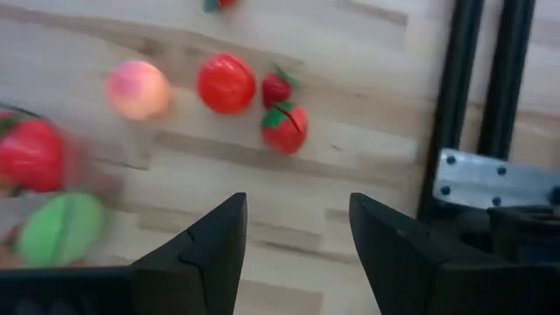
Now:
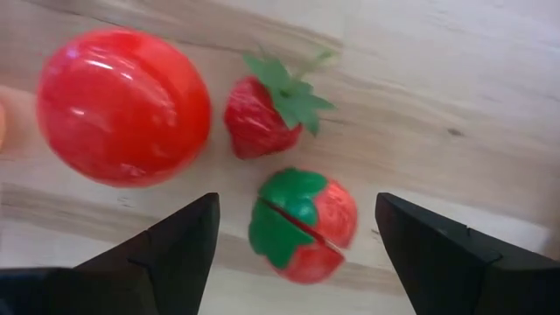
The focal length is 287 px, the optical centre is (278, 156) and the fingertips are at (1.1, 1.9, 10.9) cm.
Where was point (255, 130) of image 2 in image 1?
[275, 86]
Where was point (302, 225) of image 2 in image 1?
[284, 111]
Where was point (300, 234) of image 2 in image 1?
[283, 115]
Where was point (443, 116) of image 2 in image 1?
[352, 89]
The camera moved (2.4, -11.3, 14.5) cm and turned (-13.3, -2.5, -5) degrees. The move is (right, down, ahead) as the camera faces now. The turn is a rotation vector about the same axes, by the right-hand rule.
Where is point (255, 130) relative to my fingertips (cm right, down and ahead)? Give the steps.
Same point in image 1: (275, 86)
Lens distortion: small
Without the rotation = (275, 86) rotated by (13.3, 2.5, 5) degrees = (298, 10)
Shift in y = 10 - 130 = -120 px
Pixels from centre = 10 - 156 = -146 px
Depth = (focal length * move down - pixels from centre * move ahead) / shift = (287 * (-11.3) - (-146) * 14.5) / (-120) = (-3243.1 - (-2117)) / (-120) = -1126.1 / (-120) = 9.4 cm
Right of the camera = (x - centre x) * depth / focal length = (255 - 278) * 9.4 / 287 = -0.8 cm
Down from the camera = (y - centre y) * depth / focal length = (130 - 156) * 9.4 / 287 = -0.9 cm
Offset = (right, down, depth) - fingertips = (-0.8, -0.9, 9.4) - (1.1, 1.9, 10.9) = (-1.9, -2.8, -1.5) cm
Between the fingers? no
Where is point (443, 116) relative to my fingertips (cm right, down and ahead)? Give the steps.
Same point in image 1: (352, 89)
Lens distortion: small
Without the rotation = (352, 89) rotated by (13.3, 2.5, 5) degrees = (382, 20)
Shift in y = 20 - 116 = -96 px
Pixels from centre = 20 - 156 = -136 px
Depth = (focal length * move down - pixels from centre * move ahead) / shift = (287 * (-11.3) - (-136) * 14.5) / (-96) = (-3243.1 - (-1972)) / (-96) = -1271.1 / (-96) = 13.2 cm
Right of the camera = (x - centre x) * depth / focal length = (443 - 278) * 13.2 / 287 = 7.6 cm
Down from the camera = (y - centre y) * depth / focal length = (116 - 156) * 13.2 / 287 = -1.8 cm
Offset = (right, down, depth) - fingertips = (7.6, -1.8, 13.2) - (1.1, 1.9, 10.9) = (6.5, -3.7, 2.3) cm
Between the fingers? no
